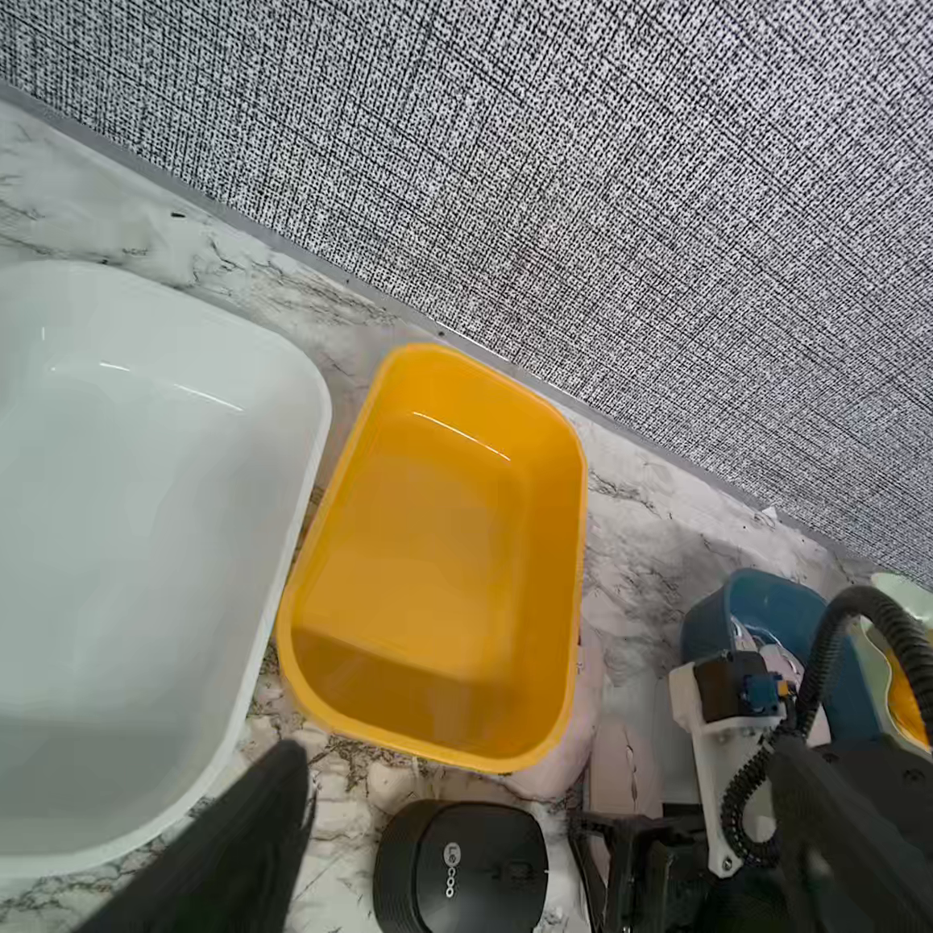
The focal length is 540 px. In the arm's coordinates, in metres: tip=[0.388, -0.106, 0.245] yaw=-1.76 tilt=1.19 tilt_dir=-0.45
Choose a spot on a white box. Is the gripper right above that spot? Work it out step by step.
White box: at (31, 511)
Spot straight below the gripper: (267, 846)
Error right in the image ≈ -0.143 m
Error up in the image ≈ 0.124 m
Image right, in the arm's axes = (cos(yaw), sin(yaw)) = (cos(-1.76), sin(-1.76)) = (-0.188, -0.982)
Image up, in the arm's axes = (-sin(yaw), cos(yaw)) = (0.982, -0.188)
Move = error right × image right + error up × image up = -0.143 × (-0.188, -0.982) + 0.124 × (0.982, -0.188) = (0.149, 0.117) m
Target = tip + move = (0.388, -0.106) + (0.149, 0.117) = (0.537, 0.011) m
Distance to move = √(0.149² + 0.117²) = 0.189 m
Lined up (within 0.02 m)? 0.189 ≥ 0.02, so no
